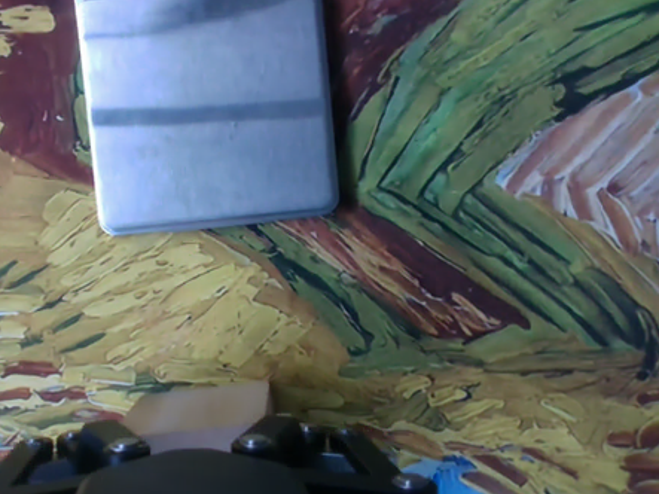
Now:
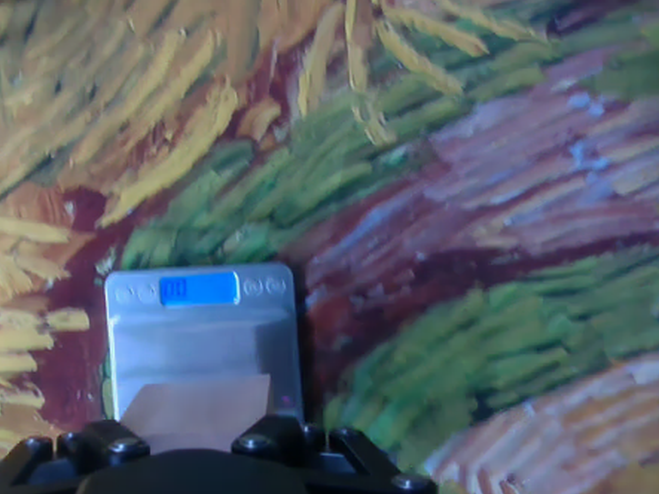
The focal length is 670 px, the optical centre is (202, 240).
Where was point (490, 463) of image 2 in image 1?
[584, 169]
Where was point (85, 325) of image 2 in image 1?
[49, 25]
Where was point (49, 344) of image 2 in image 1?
[5, 50]
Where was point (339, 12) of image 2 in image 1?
out of view
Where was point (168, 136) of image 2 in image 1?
out of view
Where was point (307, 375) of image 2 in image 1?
[335, 69]
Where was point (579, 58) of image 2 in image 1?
out of view
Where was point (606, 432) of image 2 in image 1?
out of view
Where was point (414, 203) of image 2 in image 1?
out of view
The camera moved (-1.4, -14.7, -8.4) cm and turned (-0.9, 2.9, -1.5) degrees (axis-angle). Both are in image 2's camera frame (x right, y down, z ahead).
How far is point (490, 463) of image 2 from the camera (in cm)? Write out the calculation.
In image 1: (584, 169)
Lens distortion: small
Corrected for the turn = (584, 169) rotated by (0.9, -2.9, 1.5) degrees = (543, 170)
Parallax in y = 170 - 463 = -293 px
Pixels from centre = 170 - 240 = -70 px
Depth = (focal length × move down - pixels from centre × move ahead) / parallax = (670 × (-14.7) - (-70) × (-8.4)) / (-293) = (-9849 - 588) / (-293) = -10437 / (-293) = 35.6 cm
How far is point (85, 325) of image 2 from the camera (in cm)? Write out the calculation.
In image 1: (49, 25)
Lens distortion: small
Corrected for the turn = (49, 25) rotated by (0.9, -2.9, 1.5) degrees = (18, 6)
Parallax in y = 6 - 325 = -319 px
Pixels from centre = 6 - 240 = -234 px
Depth = (focal length × move down - pixels from centre × move ahead) / parallax = (670 × (-14.7) - (-234) × (-8.4)) / (-319) = (-9849 - 1965.6) / (-319) = -11814.6 / (-319) = 37.0 cm
